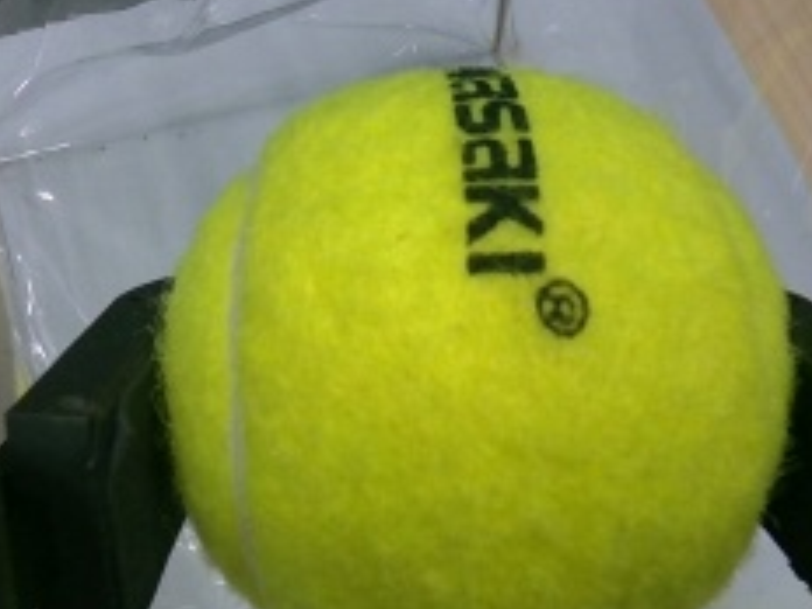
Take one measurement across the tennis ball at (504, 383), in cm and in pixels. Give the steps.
True size ≈ 5.9 cm
Endpoints: (166, 383), (789, 383)
Size in the image = 789 − 166 = 623 px
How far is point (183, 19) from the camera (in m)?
0.342
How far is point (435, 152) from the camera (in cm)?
7.1
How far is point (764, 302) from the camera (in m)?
0.071
